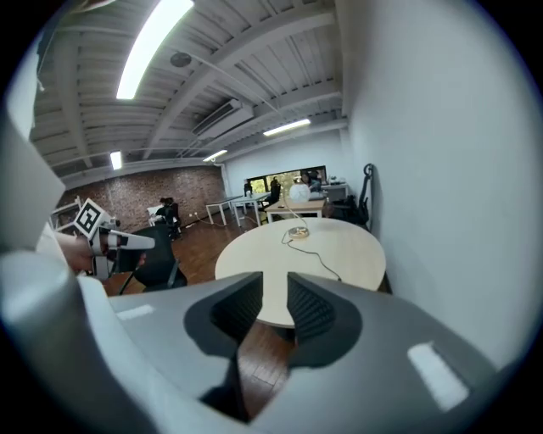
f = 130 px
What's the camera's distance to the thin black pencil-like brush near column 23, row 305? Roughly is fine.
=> There isn't a thin black pencil-like brush in this view.
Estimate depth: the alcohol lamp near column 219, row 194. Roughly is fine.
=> I'd need a view that shows the alcohol lamp, and this one doesn't.
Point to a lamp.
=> column 299, row 193
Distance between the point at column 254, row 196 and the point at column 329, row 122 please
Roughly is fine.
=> About 2.9 m.
